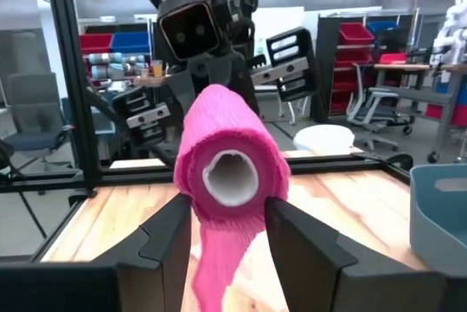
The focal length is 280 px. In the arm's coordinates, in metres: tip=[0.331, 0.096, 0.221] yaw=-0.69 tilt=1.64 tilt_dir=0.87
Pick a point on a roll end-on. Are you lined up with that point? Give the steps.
Roll end-on: pixel (230, 165)
Spot straight below the gripper: (231, 204)
Offset right in the picture ≈ 0.002 m
Offset up in the picture ≈ 0.007 m
Picture right, in the arm's axes = (cos(yaw), sin(yaw)) = (cos(-0.69), sin(-0.69)) = (0.771, -0.637)
Picture up, in the arm's axes = (-sin(yaw), cos(yaw)) = (0.637, 0.771)
Move = offset right × picture right + offset up × picture up = 0.002 × (0.771, -0.637) + 0.007 × (0.637, 0.771) = (0.006, 0.004) m
Goal = tip + move = (0.331, 0.096) + (0.006, 0.004) = (0.337, 0.100) m
Distance to move = √(0.006² + 0.004²) = 0.007 m
Lined up (within 0.02 m)? 0.007 < 0.02, so yes
